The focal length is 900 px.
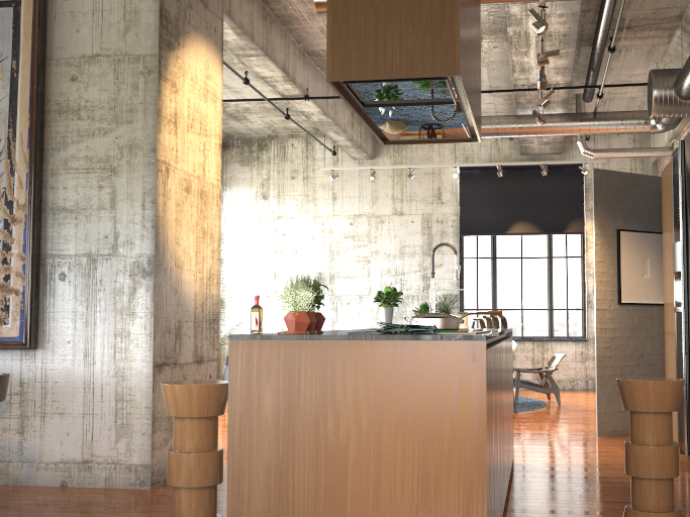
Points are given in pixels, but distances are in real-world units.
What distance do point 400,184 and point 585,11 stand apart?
750cm

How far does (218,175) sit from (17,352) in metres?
2.49

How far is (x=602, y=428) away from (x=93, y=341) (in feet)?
19.3

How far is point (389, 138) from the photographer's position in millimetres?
5889

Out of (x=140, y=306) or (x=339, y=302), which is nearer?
(x=140, y=306)

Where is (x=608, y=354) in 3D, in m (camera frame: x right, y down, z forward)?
(3.08, 1.13, 10.29)

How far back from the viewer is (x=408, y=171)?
1830 centimetres

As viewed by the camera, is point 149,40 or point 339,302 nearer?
point 149,40

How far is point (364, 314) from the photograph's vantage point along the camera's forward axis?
18288mm

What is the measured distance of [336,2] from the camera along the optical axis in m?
4.46

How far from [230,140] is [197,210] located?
1117cm

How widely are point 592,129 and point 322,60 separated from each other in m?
4.23

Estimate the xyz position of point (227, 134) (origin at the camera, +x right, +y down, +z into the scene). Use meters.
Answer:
(-2.46, -2.61, 19.07)

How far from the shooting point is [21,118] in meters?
7.60

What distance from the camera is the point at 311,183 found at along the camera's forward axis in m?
18.7

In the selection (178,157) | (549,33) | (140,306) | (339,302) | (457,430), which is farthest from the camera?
(339,302)

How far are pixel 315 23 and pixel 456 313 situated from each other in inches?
306

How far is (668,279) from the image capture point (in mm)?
9403

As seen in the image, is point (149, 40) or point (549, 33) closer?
point (149, 40)

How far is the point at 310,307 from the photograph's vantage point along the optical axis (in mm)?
4993

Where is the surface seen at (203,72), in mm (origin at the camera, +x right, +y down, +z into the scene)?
(-1308, -1731, 8420)

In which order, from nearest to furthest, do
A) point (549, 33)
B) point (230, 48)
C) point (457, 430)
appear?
point (457, 430) → point (549, 33) → point (230, 48)

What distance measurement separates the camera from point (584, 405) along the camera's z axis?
45.9ft
